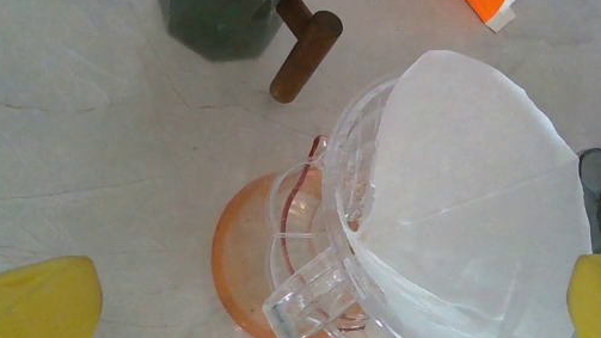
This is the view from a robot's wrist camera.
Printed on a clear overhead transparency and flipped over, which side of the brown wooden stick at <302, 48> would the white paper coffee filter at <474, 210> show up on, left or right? Left
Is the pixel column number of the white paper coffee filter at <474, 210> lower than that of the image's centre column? No
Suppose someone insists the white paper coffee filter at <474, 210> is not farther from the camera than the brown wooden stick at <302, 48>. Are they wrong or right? Right
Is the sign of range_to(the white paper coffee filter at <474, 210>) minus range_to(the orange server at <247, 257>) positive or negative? Negative
